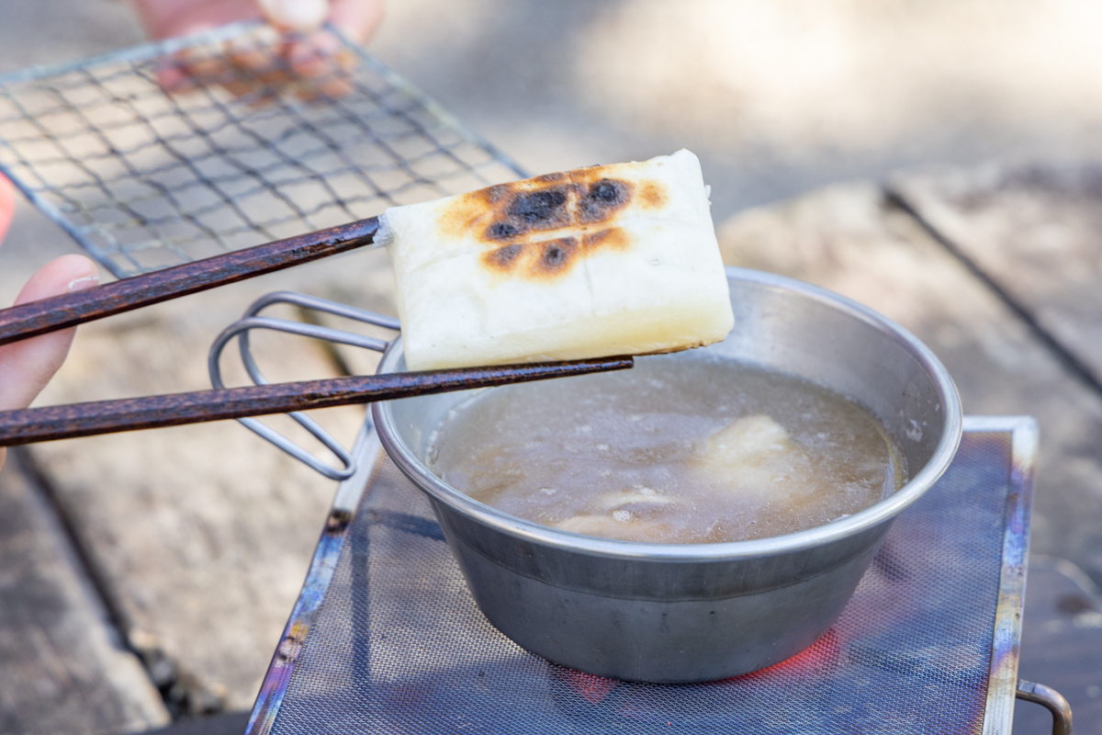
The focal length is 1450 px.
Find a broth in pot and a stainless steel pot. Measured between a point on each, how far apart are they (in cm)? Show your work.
Broth in pot: pixel (669, 452), depth ≈ 31.9 cm
Stainless steel pot: pixel (706, 578), depth ≈ 26.5 cm
Difference across the image ≈ 2.0 cm
Depth difference = 31.9 - 26.5 = 5.4 cm
Total distance = √(difference across the image² + depth difference²) = √(2.0² + 5.4²) = 5.8 cm
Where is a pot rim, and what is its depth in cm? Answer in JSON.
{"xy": [702, 548], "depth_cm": 25.7}
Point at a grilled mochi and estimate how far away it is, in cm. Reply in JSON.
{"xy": [561, 269], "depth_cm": 27.8}
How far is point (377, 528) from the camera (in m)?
0.337
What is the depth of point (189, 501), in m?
0.464
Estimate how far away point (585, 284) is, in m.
0.274
